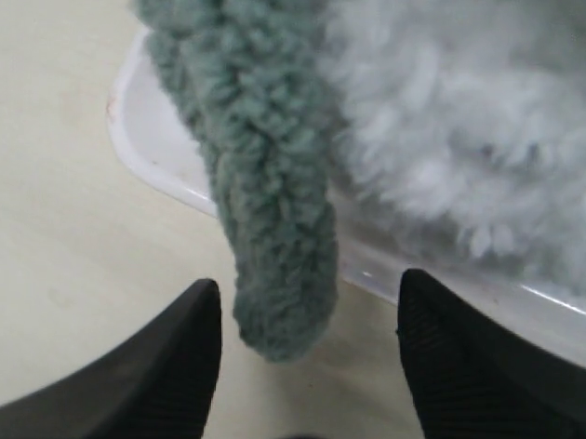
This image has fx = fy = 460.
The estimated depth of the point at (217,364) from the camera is 11.5 cm.
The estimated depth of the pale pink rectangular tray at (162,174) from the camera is 17.0 cm.
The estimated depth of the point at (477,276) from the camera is 14.1 cm.
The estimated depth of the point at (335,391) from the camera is 14.8 cm.
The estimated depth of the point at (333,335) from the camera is 15.0 cm.
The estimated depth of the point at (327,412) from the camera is 14.7 cm.
